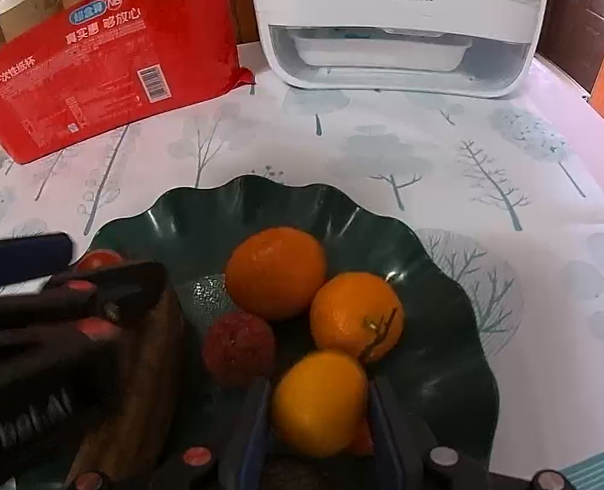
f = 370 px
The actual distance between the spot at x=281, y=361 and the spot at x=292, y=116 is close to 21.5 cm.
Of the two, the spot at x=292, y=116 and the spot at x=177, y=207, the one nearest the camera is the spot at x=177, y=207.
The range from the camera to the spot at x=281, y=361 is 16.0 cm.
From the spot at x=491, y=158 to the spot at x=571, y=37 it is 276.9 cm.
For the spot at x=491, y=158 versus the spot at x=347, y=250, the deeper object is the spot at x=491, y=158.
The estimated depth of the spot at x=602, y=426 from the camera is 12.4 cm.
